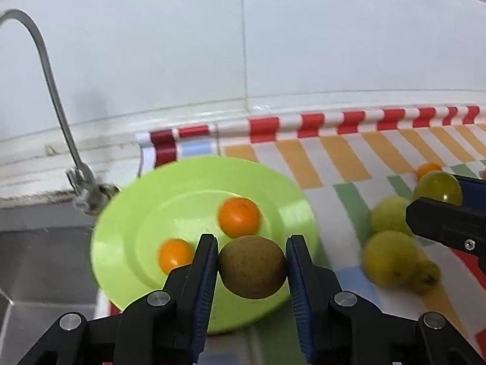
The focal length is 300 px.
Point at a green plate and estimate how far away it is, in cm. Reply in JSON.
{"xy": [175, 202], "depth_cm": 32.1}
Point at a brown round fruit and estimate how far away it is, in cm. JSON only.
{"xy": [253, 266], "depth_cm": 10.8}
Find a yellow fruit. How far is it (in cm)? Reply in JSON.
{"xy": [391, 254], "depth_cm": 21.3}
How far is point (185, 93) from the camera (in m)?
0.387
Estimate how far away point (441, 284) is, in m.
0.224
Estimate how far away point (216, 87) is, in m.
0.390
